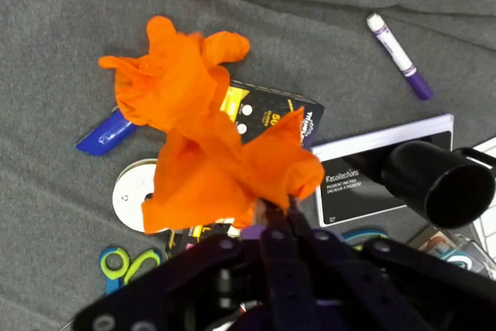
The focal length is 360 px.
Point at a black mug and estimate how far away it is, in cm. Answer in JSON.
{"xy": [459, 201], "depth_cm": 45.5}
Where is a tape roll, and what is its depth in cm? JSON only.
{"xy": [134, 183], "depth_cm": 46.5}
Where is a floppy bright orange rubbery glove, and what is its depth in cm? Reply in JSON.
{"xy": [216, 173], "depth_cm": 16.3}
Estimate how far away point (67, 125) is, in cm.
45.0
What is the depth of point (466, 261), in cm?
53.0
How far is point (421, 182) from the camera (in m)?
0.427
